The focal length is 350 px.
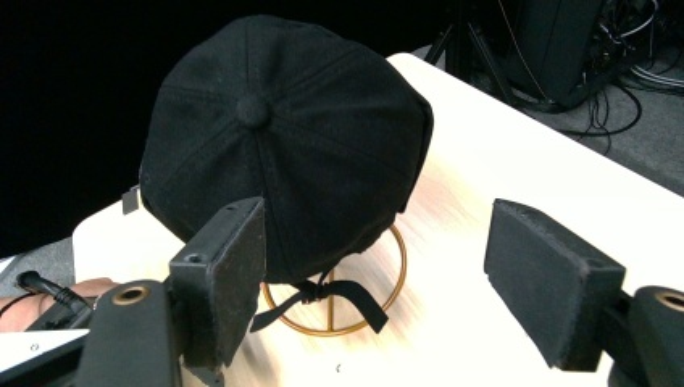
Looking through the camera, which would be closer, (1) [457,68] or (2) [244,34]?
(2) [244,34]

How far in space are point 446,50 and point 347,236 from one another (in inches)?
56.77

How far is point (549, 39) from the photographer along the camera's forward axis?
1.199 meters

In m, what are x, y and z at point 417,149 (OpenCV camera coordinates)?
(0.048, -0.029, 0.222)

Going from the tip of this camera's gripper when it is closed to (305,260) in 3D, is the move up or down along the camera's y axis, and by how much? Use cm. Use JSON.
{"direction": "down", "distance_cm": 2.9}

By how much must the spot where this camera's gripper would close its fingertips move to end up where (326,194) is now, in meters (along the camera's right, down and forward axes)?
(-0.016, -0.008, 0.071)

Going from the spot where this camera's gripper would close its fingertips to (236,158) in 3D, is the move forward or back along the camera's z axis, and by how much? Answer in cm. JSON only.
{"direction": "forward", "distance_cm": 5.9}

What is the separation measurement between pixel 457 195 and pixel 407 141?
216 mm

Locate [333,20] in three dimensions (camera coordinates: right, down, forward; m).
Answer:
(-0.025, -0.597, 1.193)

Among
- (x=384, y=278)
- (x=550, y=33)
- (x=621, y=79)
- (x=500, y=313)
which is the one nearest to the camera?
(x=500, y=313)

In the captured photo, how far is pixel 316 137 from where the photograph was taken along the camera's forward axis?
0.176m

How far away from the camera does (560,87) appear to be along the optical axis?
1.267m

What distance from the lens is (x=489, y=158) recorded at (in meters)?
0.425

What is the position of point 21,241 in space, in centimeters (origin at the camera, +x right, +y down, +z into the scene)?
(-102.1, 14.9, 111.3)

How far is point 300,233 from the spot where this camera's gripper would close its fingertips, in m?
0.082

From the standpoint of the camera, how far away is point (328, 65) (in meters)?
0.190

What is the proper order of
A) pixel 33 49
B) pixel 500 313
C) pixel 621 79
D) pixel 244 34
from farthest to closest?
pixel 621 79 > pixel 33 49 > pixel 500 313 > pixel 244 34

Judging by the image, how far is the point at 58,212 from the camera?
1.105 meters

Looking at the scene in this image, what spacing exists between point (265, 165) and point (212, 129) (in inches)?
1.26

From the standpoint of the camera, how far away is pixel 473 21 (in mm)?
1323

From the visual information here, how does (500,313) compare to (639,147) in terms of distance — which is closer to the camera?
(500,313)

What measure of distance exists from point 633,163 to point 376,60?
1.348 metres

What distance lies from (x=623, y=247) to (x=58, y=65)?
1164 millimetres

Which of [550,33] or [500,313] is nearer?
[500,313]

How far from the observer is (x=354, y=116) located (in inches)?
7.31

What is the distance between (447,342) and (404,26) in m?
1.321

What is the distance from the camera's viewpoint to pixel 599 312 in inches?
2.62
